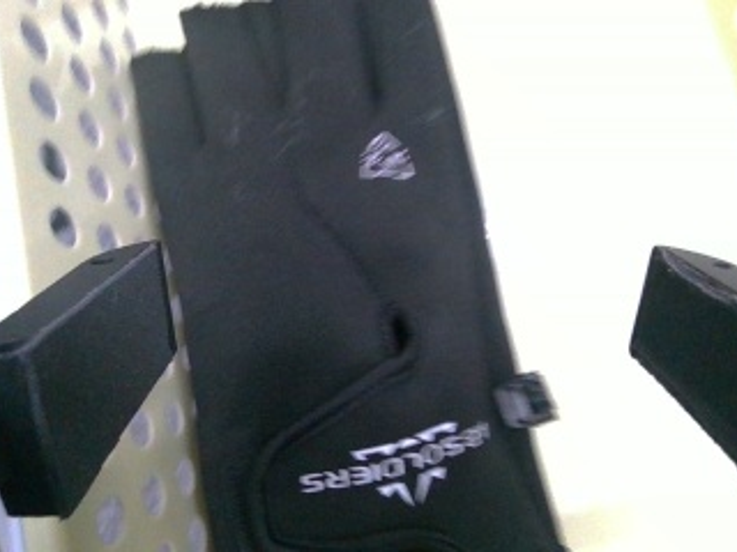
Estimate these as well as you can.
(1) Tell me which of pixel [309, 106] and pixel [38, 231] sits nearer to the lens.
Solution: pixel [38, 231]
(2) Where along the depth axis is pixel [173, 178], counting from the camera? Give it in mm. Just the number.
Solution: 141
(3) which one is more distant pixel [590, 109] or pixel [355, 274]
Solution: pixel [590, 109]
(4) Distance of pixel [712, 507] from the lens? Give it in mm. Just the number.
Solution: 149
